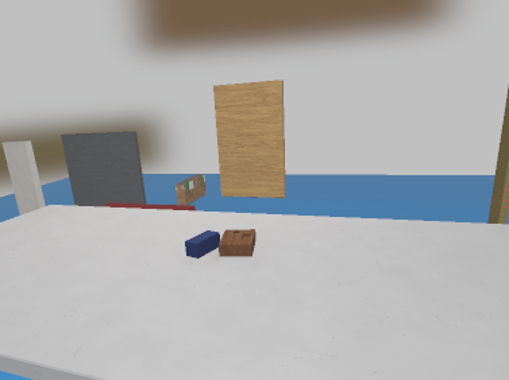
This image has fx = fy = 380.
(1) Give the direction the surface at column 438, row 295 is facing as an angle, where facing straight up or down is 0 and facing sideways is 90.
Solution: 0 deg
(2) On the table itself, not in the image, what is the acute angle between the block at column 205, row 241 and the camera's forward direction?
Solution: 33 deg
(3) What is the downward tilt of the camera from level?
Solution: 13 deg
